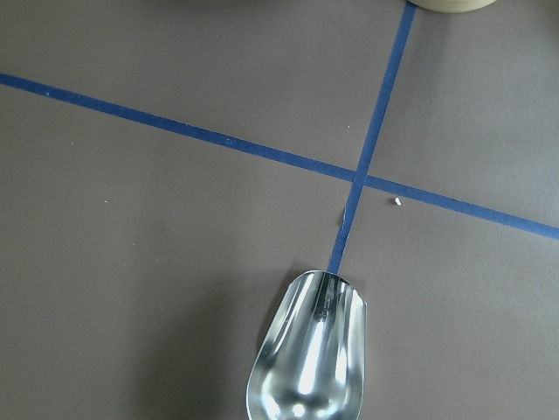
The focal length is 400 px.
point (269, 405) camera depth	341 mm.
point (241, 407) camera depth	374 mm.
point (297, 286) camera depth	353 mm.
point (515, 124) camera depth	358 mm.
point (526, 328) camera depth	370 mm.
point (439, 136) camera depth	358 mm.
